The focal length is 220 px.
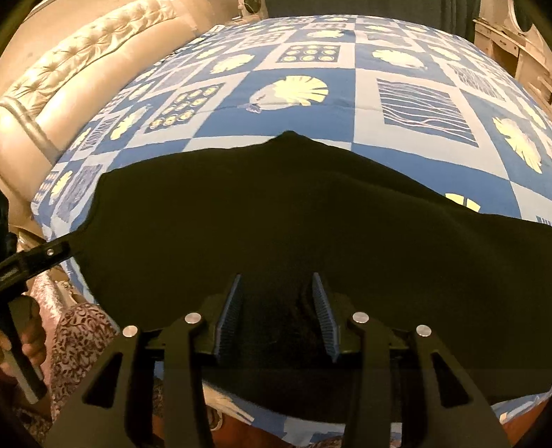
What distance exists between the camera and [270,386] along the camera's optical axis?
0.101 metres

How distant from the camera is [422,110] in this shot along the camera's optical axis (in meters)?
0.227

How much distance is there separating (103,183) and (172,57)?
3.637 feet

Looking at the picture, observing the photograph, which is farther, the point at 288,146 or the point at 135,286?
the point at 288,146

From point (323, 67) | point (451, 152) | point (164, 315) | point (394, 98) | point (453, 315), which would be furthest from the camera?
point (323, 67)

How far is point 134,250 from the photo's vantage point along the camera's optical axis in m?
0.182

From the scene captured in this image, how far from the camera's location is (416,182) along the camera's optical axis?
157 millimetres

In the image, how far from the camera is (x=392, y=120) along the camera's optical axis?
0.225 m

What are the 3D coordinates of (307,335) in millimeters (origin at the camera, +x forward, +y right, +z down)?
(117, 19, 67)

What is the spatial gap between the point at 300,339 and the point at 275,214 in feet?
0.306

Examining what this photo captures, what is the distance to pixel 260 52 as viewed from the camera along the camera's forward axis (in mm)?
481

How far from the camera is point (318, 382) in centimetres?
9.7

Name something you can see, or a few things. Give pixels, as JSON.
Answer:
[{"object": "padded headboard", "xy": [66, 77]}]

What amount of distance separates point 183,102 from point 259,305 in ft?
1.496

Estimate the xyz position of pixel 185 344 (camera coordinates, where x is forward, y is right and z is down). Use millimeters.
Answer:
(61, -31, 41)

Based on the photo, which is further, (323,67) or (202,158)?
(323,67)

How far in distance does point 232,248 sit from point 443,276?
158mm

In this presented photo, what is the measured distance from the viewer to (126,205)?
0.714 ft
